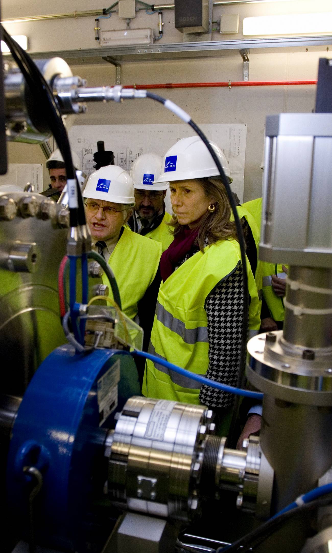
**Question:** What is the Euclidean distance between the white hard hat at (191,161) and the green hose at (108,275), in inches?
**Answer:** 48.6

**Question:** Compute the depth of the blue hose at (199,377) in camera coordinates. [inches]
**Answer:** 61.2

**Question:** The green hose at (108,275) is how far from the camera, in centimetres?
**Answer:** 159.1

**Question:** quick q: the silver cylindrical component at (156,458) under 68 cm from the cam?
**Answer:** no

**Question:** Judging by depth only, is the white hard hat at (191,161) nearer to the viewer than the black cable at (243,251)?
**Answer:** no

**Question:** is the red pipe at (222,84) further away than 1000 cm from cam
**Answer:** no

